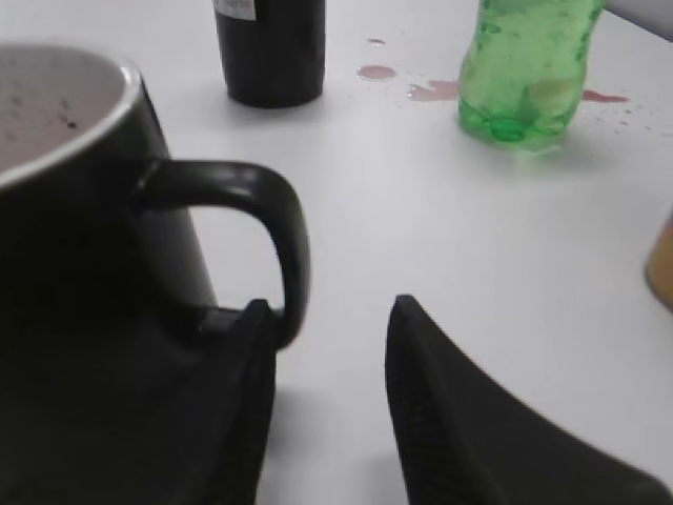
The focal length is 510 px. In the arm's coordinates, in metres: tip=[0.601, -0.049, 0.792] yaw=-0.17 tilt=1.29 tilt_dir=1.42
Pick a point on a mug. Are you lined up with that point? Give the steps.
Mug: at (85, 242)
Spot straight below the gripper: (341, 418)
Error right in the picture: about -0.042 m
Error up in the picture: about -0.006 m, ignoring height (the point only appears above the landing spot because of the viewpoint)
Picture right, in the arm's axes = (cos(yaw), sin(yaw)) = (cos(-0.17), sin(-0.17)) = (0.986, -0.169)
Picture up, in the arm's axes = (-sin(yaw), cos(yaw)) = (0.169, 0.986)
Move = error right * picture right + error up * picture up = -0.042 * (0.986, -0.169) + (-0.006) * (0.169, 0.986) = (-0.042, 0.001) m
Goal = tip + move = (0.601, -0.049) + (-0.042, 0.001) = (0.559, -0.048) m
Length of the move = sqrt((-0.042)^2 + 0.001^2) = 0.042 m
Lined up (within 0.02 m)? 0.042 >= 0.02, so no
